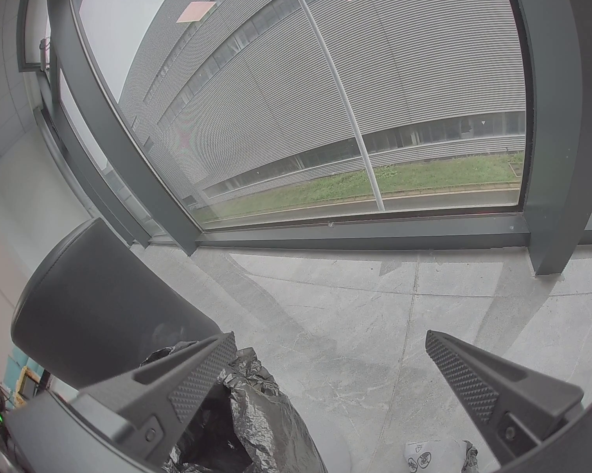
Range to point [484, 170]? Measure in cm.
Approximately 31.0 centimetres.
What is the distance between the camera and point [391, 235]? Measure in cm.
The camera is 46.8 centimetres from point [391, 235].
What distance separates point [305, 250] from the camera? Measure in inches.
The camera is 26.2 inches from point [305, 250].
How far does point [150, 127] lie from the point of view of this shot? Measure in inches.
29.6 inches or so.
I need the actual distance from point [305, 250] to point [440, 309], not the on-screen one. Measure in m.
Roughly 0.433 metres in a straight line.
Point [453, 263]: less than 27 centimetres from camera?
Nope.
